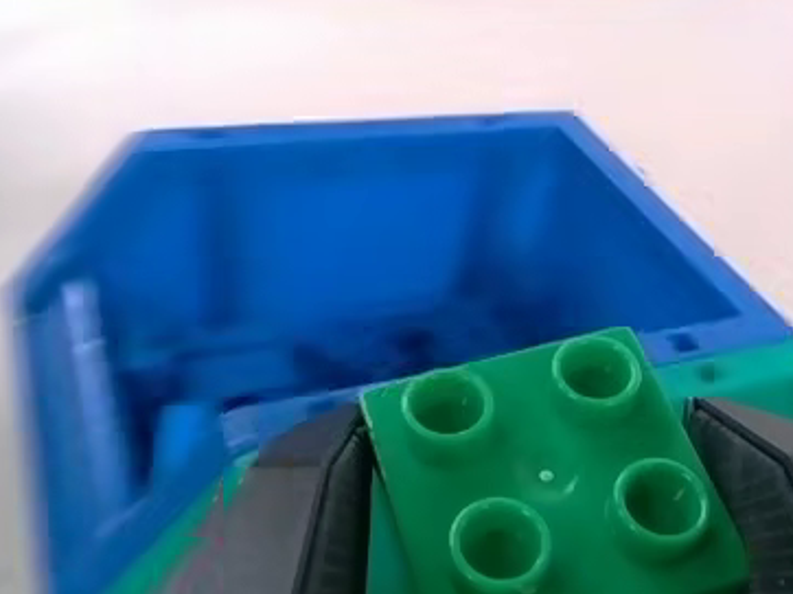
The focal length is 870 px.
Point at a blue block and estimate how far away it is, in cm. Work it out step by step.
Pixel: (237, 279)
Edge pixels: (26, 411), (630, 169)
Size in pixels = √((630 − 26)² + (411 − 169)²) = 651 px
Actual size ≈ 18.0 cm
Distance from the camera = focal length × actual size / size in pixels = 870 × 18.0 / 651 = 24.1 cm
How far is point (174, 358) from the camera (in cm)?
25.9
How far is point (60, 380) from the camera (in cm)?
20.7
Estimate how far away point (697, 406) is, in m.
0.09
